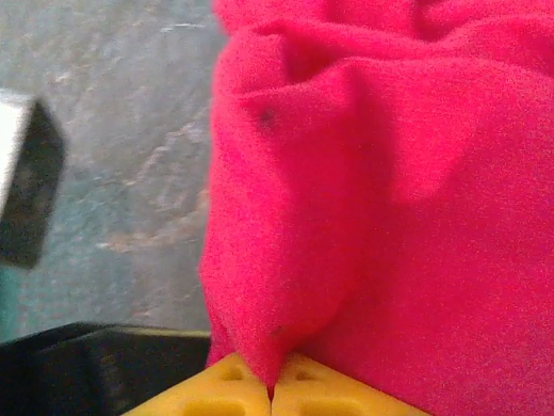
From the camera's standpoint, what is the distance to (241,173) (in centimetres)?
8.3

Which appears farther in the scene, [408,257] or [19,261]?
[19,261]

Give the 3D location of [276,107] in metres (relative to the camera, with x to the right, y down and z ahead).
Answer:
(0.000, -0.019, 0.080)

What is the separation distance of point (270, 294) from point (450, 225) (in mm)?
38

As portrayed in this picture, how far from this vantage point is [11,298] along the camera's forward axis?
0.335m

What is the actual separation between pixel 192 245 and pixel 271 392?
0.360 ft

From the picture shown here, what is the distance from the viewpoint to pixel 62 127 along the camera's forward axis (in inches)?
10.63

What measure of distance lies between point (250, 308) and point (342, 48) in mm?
62

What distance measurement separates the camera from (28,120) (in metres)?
0.103

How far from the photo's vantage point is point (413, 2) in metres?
0.100

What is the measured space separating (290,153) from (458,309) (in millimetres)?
45

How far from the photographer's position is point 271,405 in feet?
0.224

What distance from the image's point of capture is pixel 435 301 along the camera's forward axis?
3.25 inches

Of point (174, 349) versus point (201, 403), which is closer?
point (201, 403)

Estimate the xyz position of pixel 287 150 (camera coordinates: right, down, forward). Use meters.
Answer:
(0.002, -0.011, 0.079)

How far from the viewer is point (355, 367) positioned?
0.084m

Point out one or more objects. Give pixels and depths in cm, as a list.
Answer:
- red t-shirt [440, 211]: 8.3 cm
